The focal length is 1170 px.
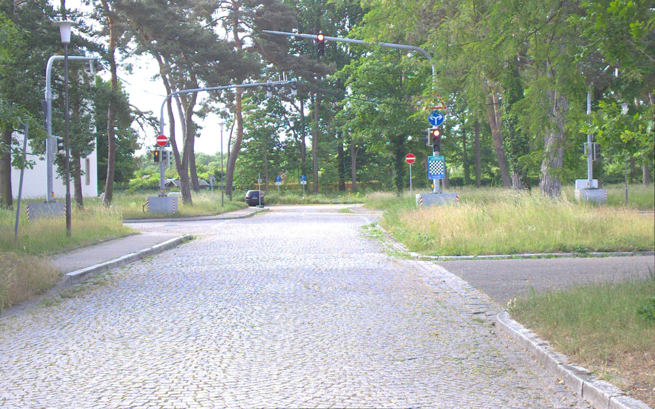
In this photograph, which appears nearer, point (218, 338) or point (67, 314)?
point (218, 338)

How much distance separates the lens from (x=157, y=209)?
5986 centimetres

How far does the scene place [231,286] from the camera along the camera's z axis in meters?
17.6

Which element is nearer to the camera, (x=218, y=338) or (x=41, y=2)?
(x=218, y=338)

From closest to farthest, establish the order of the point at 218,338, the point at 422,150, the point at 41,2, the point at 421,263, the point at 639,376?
1. the point at 639,376
2. the point at 218,338
3. the point at 421,263
4. the point at 41,2
5. the point at 422,150

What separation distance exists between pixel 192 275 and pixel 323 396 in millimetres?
11706

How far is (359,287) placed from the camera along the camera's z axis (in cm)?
1716

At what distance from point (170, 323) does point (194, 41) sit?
53.3 metres

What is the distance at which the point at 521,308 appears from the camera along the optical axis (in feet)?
44.2

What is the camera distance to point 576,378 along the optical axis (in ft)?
29.9

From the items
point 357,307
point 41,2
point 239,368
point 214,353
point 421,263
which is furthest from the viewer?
point 41,2

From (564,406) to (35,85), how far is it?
50.3m

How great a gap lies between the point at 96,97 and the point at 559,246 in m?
37.5

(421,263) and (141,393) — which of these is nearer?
(141,393)

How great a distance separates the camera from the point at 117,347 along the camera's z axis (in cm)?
1124

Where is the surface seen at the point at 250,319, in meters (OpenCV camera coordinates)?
(-0.85, 1.34, 13.29)

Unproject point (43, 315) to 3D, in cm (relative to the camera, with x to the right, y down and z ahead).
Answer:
(-360, 146, 1493)

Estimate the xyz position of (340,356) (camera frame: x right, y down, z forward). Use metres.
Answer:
(0.14, 1.38, 10.39)

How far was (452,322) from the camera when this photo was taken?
13143 millimetres

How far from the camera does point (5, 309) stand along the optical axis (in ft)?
49.7

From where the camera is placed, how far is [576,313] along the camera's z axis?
37.9 ft

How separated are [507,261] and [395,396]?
14670mm

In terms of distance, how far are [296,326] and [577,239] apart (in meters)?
13.3
